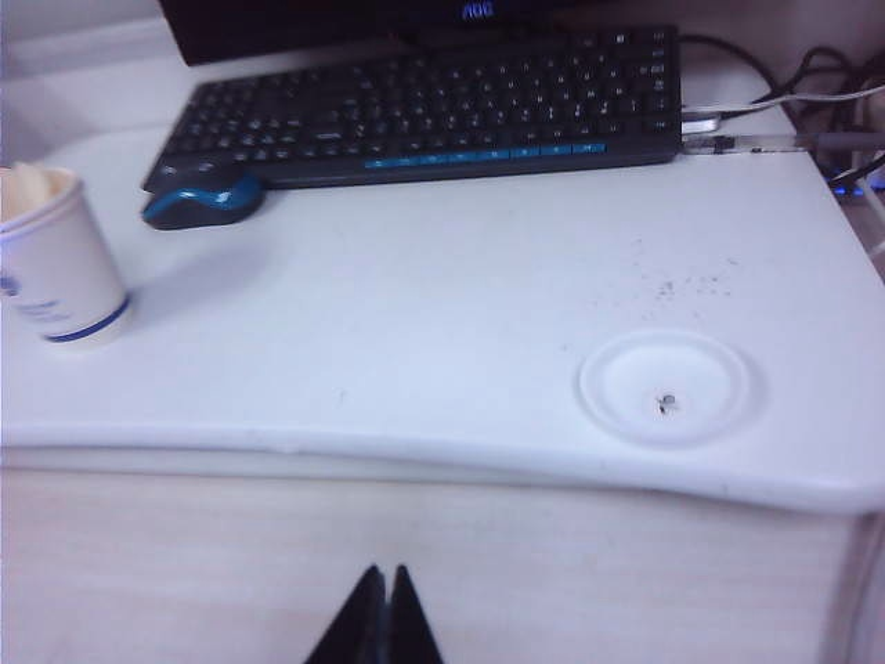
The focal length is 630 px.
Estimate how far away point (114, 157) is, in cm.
67.0
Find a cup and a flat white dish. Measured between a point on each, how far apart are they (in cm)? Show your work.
Cup: at (54, 257), depth ≈ 34.1 cm
Flat white dish: at (664, 386), depth ≈ 27.6 cm
Offset in the image plane ≈ 31.4 cm
Depth offset = 34.1 − 27.6 = 6.5 cm
Straight-line distance = √(offset in the image plane² + depth offset²) = √(31.4² + 6.5²) = 32.1 cm
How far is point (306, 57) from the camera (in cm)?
61.1
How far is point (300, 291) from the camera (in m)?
0.397
